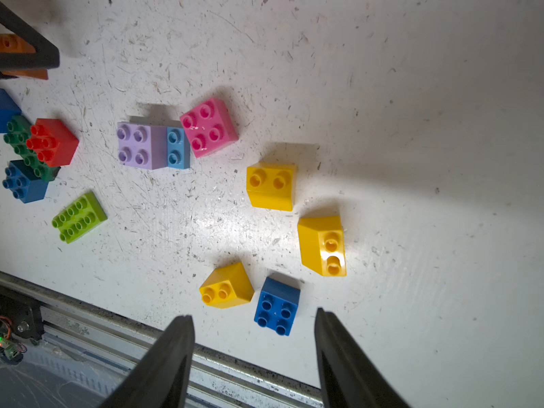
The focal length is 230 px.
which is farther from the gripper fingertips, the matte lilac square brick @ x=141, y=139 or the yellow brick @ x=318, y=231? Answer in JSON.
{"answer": "matte lilac square brick"}
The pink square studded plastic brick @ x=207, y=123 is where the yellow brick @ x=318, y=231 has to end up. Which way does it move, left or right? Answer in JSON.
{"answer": "left"}
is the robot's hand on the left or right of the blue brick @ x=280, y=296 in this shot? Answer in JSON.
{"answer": "left"}
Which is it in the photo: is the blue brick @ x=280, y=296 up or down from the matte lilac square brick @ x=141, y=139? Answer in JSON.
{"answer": "down"}
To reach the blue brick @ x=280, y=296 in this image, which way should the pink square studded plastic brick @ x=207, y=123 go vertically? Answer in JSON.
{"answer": "down"}
